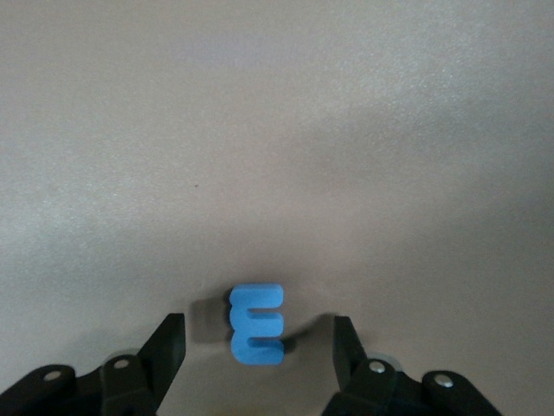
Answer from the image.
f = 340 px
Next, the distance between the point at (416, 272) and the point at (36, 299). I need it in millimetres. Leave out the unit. 180
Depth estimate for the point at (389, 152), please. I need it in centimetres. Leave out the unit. 14.9
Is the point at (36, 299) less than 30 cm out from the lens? yes
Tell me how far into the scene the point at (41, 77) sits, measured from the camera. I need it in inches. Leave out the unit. 5.8
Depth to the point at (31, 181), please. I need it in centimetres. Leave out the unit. 15.2
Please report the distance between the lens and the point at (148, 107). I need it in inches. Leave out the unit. 5.8
